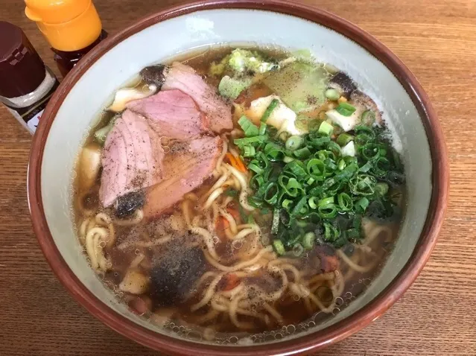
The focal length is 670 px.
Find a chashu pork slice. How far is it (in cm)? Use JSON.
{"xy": [129, 158], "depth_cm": 32.0}
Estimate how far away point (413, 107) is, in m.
0.298
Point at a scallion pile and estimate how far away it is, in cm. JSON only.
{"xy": [320, 182], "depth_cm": 30.7}
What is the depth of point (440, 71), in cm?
35.4
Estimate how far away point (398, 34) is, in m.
0.368
